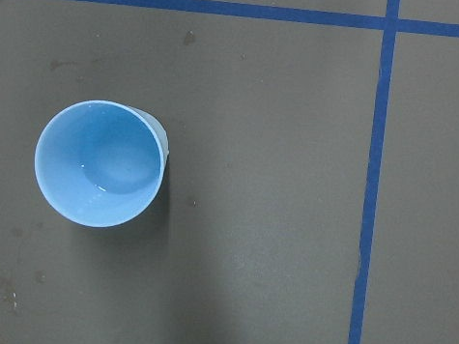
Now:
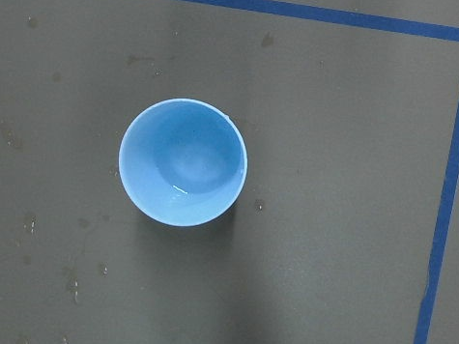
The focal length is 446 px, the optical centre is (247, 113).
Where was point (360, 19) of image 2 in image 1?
[278, 13]
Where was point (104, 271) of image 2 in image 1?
[42, 278]
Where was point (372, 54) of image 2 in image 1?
[292, 46]
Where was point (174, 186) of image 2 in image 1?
[104, 189]
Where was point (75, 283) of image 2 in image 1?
[13, 294]
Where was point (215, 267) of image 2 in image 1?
[154, 265]
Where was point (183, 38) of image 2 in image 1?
[104, 40]
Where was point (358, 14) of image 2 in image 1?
[276, 7]
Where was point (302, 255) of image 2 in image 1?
[238, 246]
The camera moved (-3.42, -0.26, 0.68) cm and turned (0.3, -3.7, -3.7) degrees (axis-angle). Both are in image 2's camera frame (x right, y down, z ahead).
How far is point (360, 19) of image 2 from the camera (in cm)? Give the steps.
In image 1: (278, 13)
Lens distortion: small
Without the rotation = (278, 13) rotated by (-0.3, 3.7, 3.7) degrees = (313, 18)
Disparity in x = 313 − 360 = -47 px
Pixels from centre = 313 − 247 = 66 px
Depth = (focal length × move right − pixels from centre × move ahead) / disparity = (446 × (-3.42) − 66 × 0.68) / (-47) = (-1525.32 − 44.88) / (-47) = -1570.2 / (-47) = 33.4 cm
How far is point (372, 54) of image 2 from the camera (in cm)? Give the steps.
In image 1: (292, 46)
Lens distortion: small
Without the rotation = (292, 46) rotated by (-0.3, 3.7, 3.7) degrees = (325, 52)
Disparity in x = 325 − 372 = -47 px
Pixels from centre = 325 − 247 = 78 px
Depth = (focal length × move right − pixels from centre × move ahead) / disparity = (446 × (-3.42) − 78 × 0.68) / (-47) = (-1525.32 − 53.04) / (-47) = -1578.36 / (-47) = 33.6 cm
